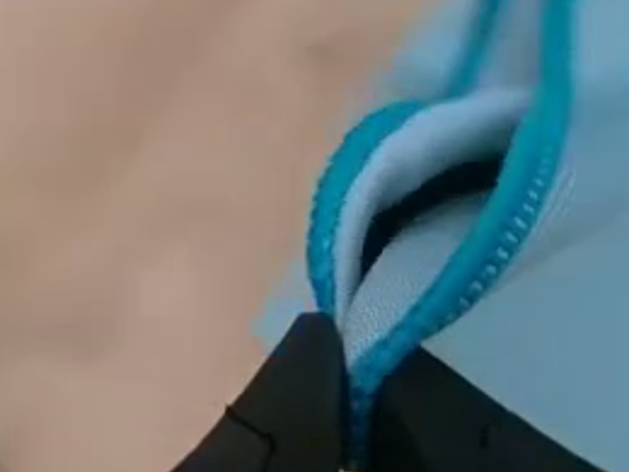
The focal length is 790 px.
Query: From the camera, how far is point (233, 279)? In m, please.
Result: Maybe 0.280 meters.
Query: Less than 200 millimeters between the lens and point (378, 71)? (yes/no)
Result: no
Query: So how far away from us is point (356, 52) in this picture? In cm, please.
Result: Approximately 30.3 centimeters.
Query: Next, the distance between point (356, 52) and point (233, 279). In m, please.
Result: About 0.101 meters, straight-line.
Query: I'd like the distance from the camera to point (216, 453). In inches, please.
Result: It's 2.6 inches away.
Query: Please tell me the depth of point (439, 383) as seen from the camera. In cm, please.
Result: Its depth is about 8.3 centimeters.
